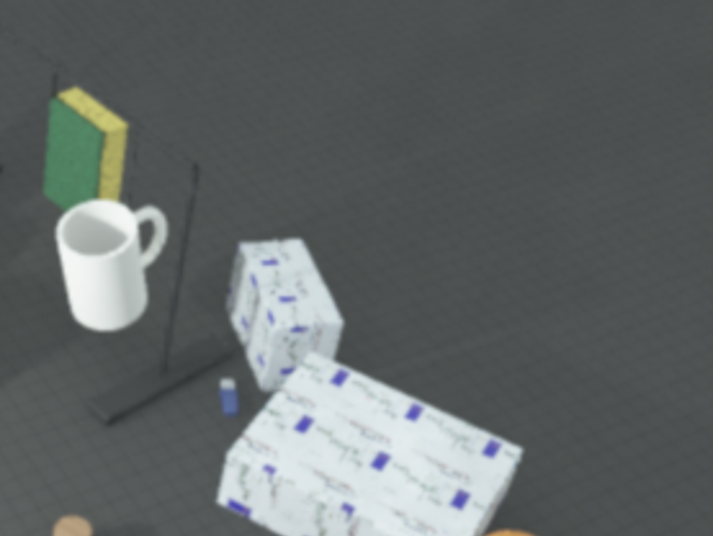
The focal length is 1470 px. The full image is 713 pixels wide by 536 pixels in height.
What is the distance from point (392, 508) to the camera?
121.3cm

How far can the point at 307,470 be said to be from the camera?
1.226m

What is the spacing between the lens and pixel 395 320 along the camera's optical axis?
4.918 feet

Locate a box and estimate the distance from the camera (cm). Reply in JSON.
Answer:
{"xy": [281, 310], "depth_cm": 135.1}

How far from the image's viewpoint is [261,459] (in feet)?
4.016

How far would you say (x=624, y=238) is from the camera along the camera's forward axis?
5.520ft

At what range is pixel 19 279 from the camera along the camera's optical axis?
1434mm

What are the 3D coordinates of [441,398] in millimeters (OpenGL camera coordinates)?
(79, -123, -1424)

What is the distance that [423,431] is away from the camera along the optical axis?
50.83 inches

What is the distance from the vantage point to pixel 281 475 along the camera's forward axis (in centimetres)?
121.6

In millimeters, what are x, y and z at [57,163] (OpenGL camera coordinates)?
(-271, 97, -1339)
